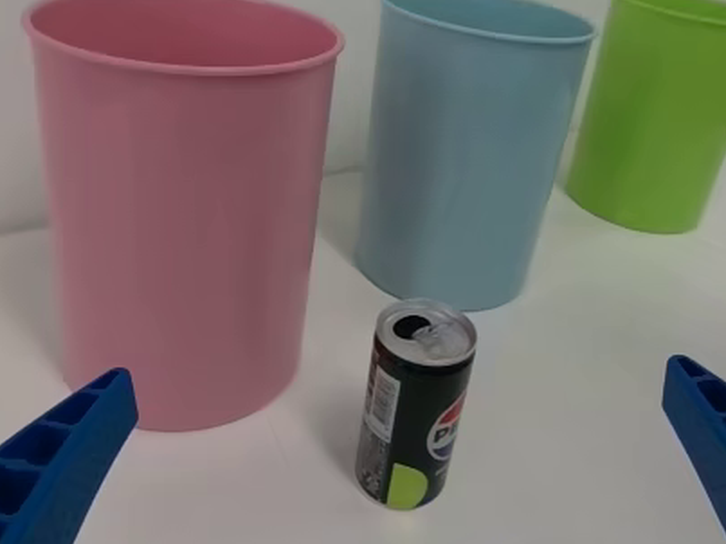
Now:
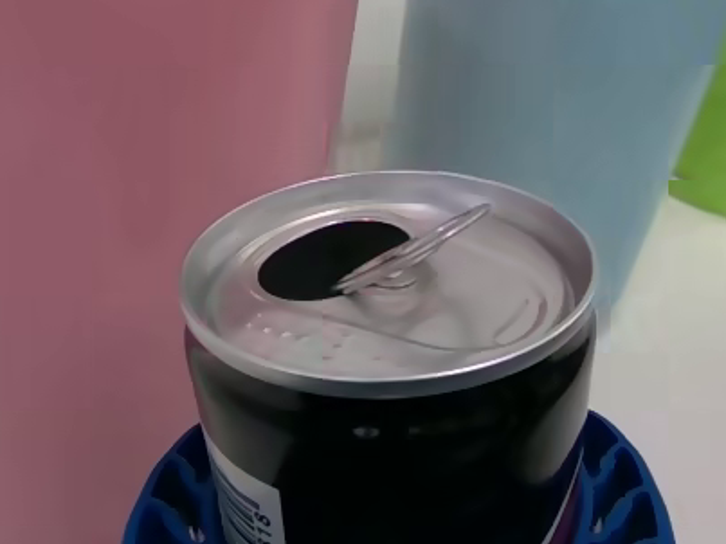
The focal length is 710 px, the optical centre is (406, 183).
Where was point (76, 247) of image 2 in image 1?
[203, 217]
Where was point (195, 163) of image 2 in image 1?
[255, 179]
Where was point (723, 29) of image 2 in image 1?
[564, 101]
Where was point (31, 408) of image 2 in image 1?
[175, 297]
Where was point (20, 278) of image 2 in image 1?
[178, 231]
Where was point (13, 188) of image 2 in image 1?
[180, 190]
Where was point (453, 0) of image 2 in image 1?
[398, 86]
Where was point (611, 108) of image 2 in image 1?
[494, 150]
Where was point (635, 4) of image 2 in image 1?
[501, 89]
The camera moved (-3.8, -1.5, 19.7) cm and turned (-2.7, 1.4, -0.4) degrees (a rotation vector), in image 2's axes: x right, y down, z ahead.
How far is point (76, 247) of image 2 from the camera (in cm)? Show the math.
Same point in image 1: (203, 217)
Lens distortion: small
Without the rotation = (203, 217) rotated by (2.7, -1.4, 0.4) degrees = (184, 182)
Disparity in x = 184 - 76 = 108 px
Pixels from centre = 184 - 406 = -222 px
Depth = (focal length * move right - pixels from centre * move ahead) / disparity = (710 * (-3.8) - (-222) * 19.7) / 108 = (-2698 - (-4373.4)) / 108 = 1675.4 / 108 = 15.5 cm
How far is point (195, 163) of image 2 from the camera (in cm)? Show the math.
Same point in image 1: (255, 179)
Lens distortion: small
Without the rotation = (255, 179) rotated by (2.7, -1.4, 0.4) degrees = (237, 144)
Disparity in x = 237 - 195 = 42 px
Pixels from centre = 237 - 406 = -169 px
Depth = (focal length * move right - pixels from centre * move ahead) / disparity = (710 * (-3.8) - (-169) * 19.7) / 42 = (-2698 - (-3329.3)) / 42 = 631.3 / 42 = 15.0 cm
